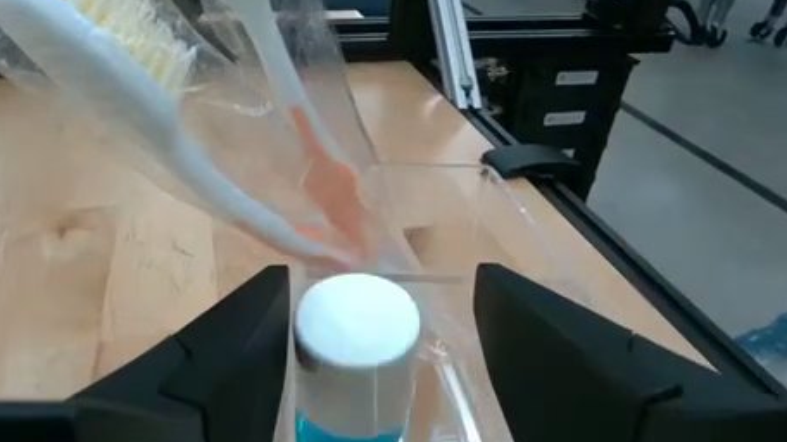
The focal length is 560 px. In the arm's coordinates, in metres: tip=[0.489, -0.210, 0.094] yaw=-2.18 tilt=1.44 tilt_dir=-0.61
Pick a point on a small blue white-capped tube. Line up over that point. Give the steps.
Small blue white-capped tube: at (354, 385)
Going straight down, the gripper lands: below the image
Gap right in the image ≈ -0.006 m
Gap up in the image ≈ -0.023 m (measured in the arm's xy plane; from this camera angle, the point appears above the landing spot)
Image right, in the arm's axes = (cos(yaw), sin(yaw)) = (cos(-2.18), sin(-2.18)) = (-0.572, -0.820)
Image up, in the arm's axes = (-sin(yaw), cos(yaw)) = (0.820, -0.572)
Move = gap right * image right + gap up * image up = -0.006 * (-0.572, -0.820) + (-0.023) * (0.820, -0.572) = (-0.015, 0.018) m
Goal = tip + move = (0.489, -0.210) + (-0.015, 0.018) = (0.474, -0.192) m
Distance to move = sqrt((-0.015)^2 + 0.018^2) = 0.023 m
Lined up to begin with (within 0.02 m)? 0.023 >= 0.02, so no
